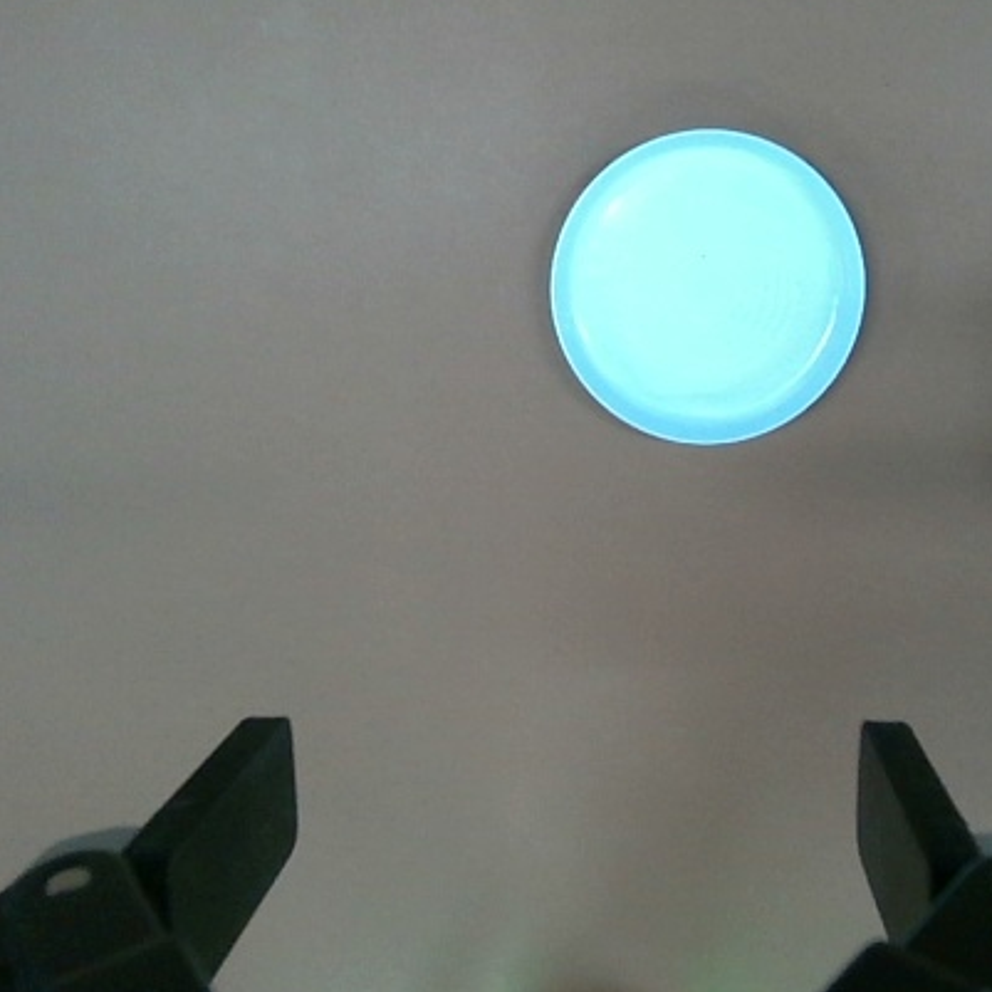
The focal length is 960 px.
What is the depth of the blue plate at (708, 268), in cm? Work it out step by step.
Real span ≈ 18.5 cm
Edges: (708, 132), (708, 444)
Span in the image = 444 − 132 = 312 px
Distance from the camera = focal length × real span / span in the image = 960 × 18.5 / 312 = 56.9 cm
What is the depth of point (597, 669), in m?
0.642
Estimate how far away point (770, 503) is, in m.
0.612
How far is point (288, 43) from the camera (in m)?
0.568
